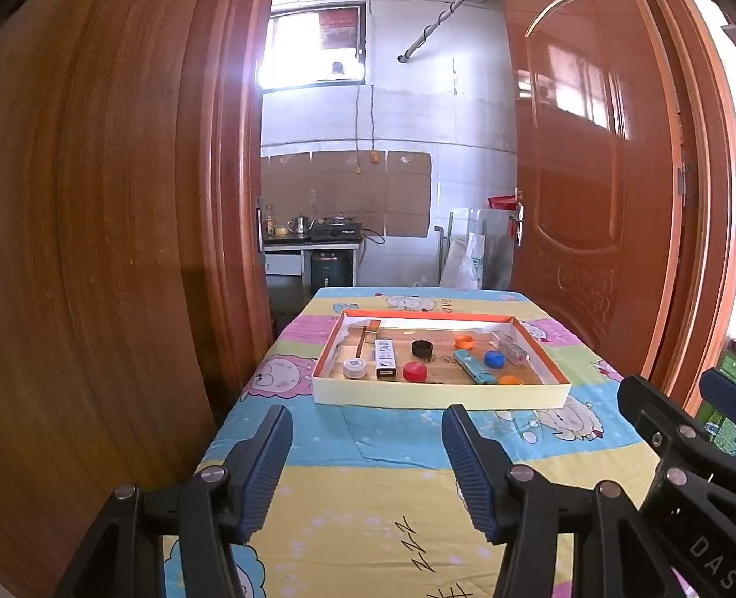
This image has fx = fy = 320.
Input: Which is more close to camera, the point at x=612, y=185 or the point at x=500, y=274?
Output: point at x=612, y=185
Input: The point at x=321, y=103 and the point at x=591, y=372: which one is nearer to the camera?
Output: point at x=591, y=372
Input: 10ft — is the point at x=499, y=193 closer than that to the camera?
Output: yes
